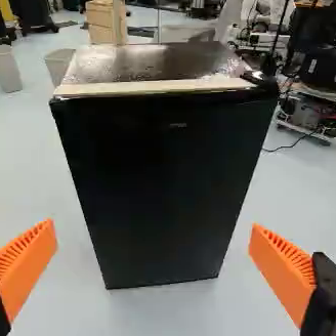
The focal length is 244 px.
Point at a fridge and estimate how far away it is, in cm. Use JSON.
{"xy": [161, 185], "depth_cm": 64.2}
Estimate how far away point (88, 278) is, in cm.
103.9
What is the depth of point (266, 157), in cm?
168.4
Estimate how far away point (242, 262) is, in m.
1.09
